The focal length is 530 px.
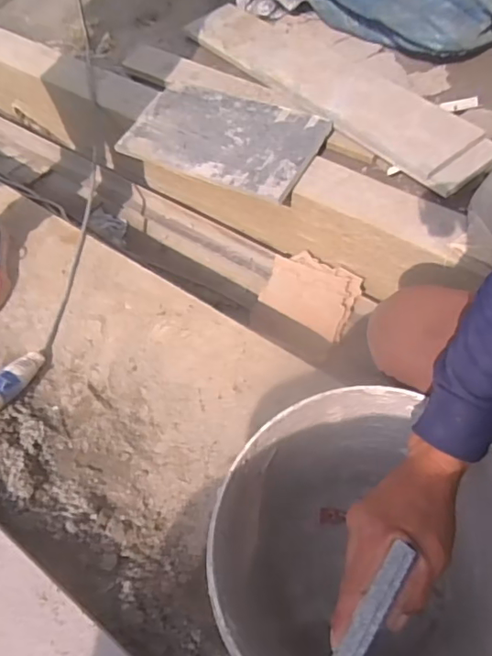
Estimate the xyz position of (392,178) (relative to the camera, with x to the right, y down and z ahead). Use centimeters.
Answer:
(31.1, -31.6, 109.2)

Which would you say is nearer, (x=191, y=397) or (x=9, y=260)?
(x=191, y=397)

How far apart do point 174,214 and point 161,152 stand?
250 millimetres

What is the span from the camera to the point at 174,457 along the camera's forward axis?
878 mm

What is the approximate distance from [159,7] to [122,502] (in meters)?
1.402

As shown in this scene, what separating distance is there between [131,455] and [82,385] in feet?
0.562

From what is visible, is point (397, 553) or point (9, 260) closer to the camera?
point (397, 553)

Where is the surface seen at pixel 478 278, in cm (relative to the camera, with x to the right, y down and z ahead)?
(42.1, -8.9, 92.7)

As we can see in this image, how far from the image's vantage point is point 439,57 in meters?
1.216

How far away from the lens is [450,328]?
21.83 inches

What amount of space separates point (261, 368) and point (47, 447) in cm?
37.5

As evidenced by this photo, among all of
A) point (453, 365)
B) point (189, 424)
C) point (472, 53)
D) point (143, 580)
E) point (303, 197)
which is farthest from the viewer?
point (472, 53)

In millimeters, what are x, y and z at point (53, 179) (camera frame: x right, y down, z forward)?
(-560, -438, 1576)

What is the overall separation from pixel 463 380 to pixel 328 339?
2.161 ft

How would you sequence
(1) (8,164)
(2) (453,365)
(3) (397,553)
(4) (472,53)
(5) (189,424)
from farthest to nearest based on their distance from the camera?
(1) (8,164)
(4) (472,53)
(5) (189,424)
(2) (453,365)
(3) (397,553)

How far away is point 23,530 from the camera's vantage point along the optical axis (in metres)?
0.777

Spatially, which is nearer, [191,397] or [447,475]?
[447,475]

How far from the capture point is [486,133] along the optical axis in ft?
3.437

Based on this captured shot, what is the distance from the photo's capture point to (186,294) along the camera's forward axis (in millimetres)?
1056

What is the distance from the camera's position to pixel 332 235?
3.682 feet

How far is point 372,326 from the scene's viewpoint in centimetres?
59.0

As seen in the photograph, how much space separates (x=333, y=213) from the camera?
1.062 metres

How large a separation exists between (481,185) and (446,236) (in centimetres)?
14.4
